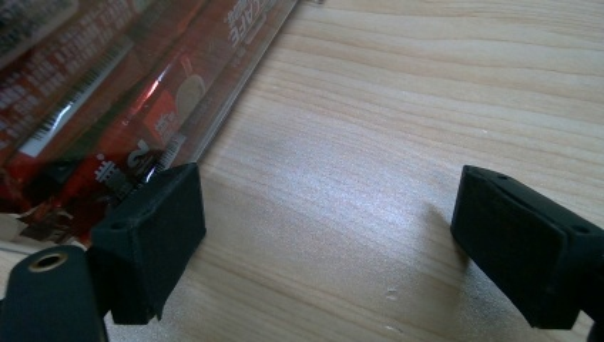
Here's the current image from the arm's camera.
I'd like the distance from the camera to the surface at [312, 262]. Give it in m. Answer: Roughly 0.096 metres.
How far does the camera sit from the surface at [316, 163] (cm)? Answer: Roughly 11.2 centimetres.
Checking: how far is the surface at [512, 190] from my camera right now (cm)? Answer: Roughly 7.2 centimetres.
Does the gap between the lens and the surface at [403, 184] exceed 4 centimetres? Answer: Yes.
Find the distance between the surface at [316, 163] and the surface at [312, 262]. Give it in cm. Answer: Roughly 3.5 centimetres.
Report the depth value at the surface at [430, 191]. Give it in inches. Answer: Roughly 4.2 inches.
